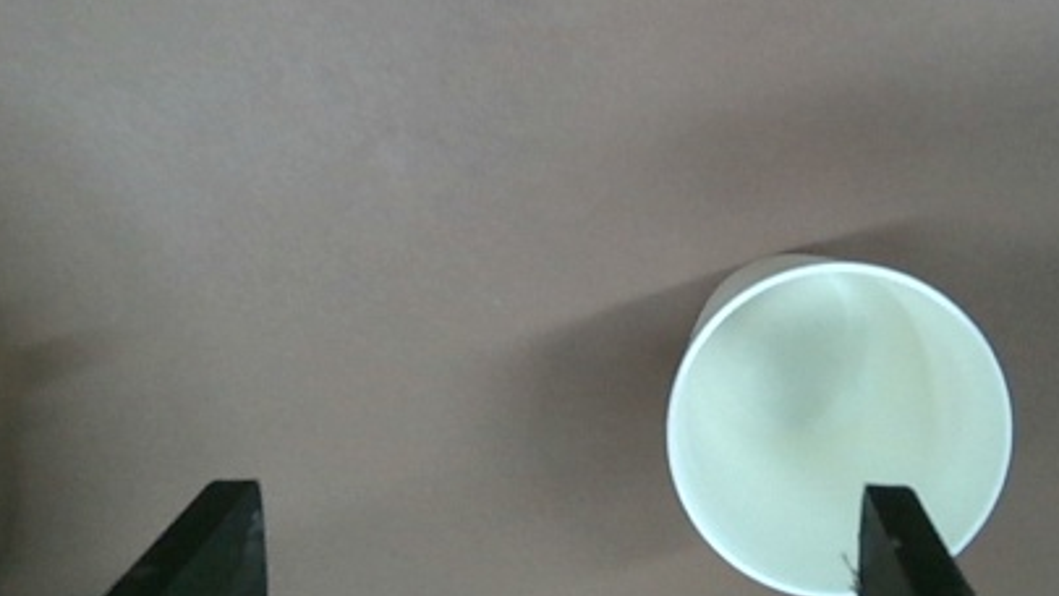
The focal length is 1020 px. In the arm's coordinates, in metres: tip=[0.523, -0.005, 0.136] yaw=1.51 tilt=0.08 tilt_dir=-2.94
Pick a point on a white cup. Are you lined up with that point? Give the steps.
White cup: pixel (835, 380)
Spot straight below the gripper: (602, 357)
Gap right in the picture ≈ 0.071 m
Gap up in the picture ≈ -0.007 m
Picture right, in the arm's axes = (cos(yaw), sin(yaw)) = (cos(1.51), sin(1.51)) = (0.061, 0.998)
Picture up, in the arm's axes = (-sin(yaw), cos(yaw)) = (-0.998, 0.061)
Move = gap right · picture right + gap up · picture up = 0.071 · (0.061, 0.998) + (-0.007) · (-0.998, 0.061) = (0.011, 0.070) m
Goal = tip + move = (0.523, -0.005) + (0.011, 0.070) = (0.534, 0.065) m
Distance to move = √(0.011² + 0.070²) = 0.071 m
Lined up (within 0.02 m)? 0.071 ≥ 0.02, so no
